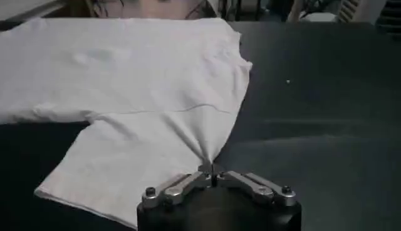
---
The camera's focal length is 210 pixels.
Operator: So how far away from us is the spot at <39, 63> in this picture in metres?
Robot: approximately 0.392 metres
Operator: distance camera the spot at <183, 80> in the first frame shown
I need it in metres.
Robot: approximately 0.363 metres
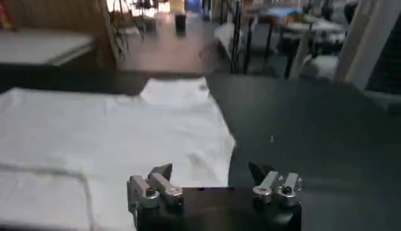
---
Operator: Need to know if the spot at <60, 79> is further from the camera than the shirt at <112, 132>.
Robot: yes
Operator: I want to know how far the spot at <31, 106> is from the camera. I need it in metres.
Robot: approximately 0.545 metres
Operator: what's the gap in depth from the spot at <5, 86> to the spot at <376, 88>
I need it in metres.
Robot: approximately 0.427 metres
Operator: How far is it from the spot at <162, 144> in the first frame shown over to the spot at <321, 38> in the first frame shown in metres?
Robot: approximately 0.473 metres
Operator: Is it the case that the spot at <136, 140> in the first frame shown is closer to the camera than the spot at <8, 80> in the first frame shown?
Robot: yes
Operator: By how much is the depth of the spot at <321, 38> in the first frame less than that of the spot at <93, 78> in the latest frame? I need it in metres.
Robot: 0.223 metres
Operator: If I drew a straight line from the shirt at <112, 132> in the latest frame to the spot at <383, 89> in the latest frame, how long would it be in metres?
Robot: approximately 1.318 metres
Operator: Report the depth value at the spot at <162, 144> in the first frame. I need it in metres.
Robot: approximately 0.264 metres
